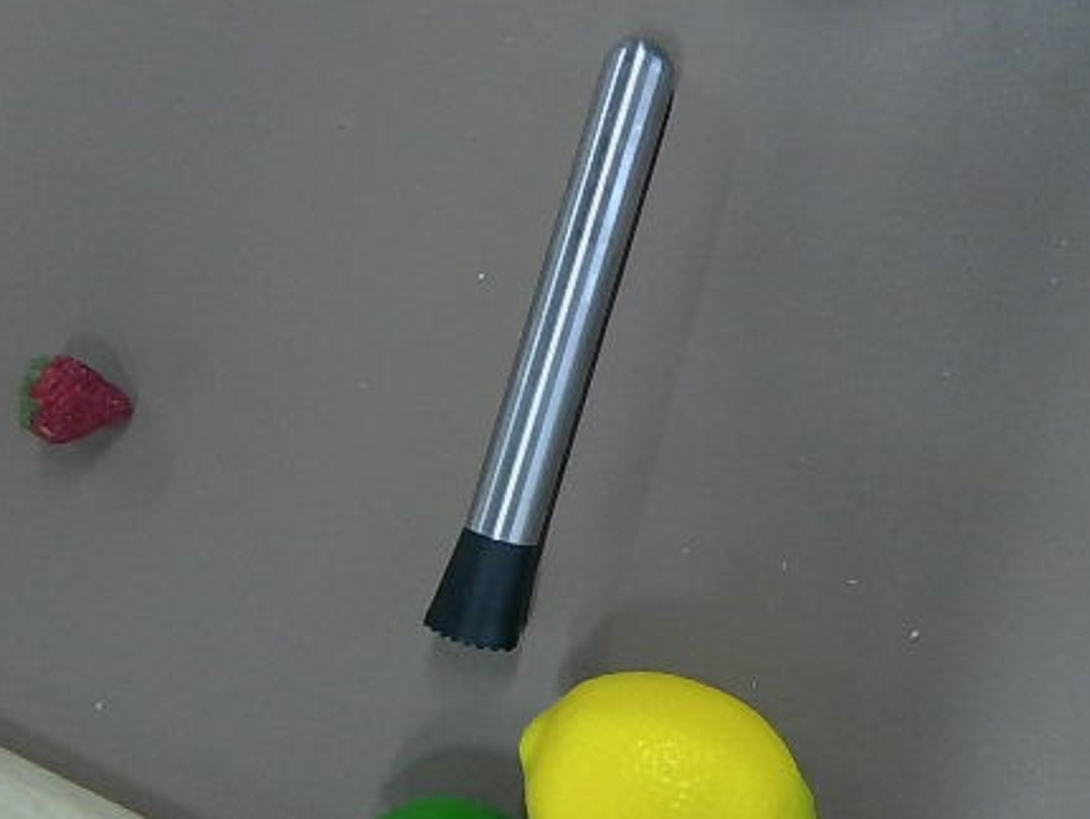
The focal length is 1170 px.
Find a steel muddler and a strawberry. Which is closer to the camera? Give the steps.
Steel muddler: pixel (564, 341), depth ≈ 38.5 cm
Strawberry: pixel (72, 401), depth ≈ 42.5 cm
Depths: 38.5 < 42.5
Answer: steel muddler
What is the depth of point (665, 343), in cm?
39.6
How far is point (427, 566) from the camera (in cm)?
41.1
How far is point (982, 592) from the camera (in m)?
0.37
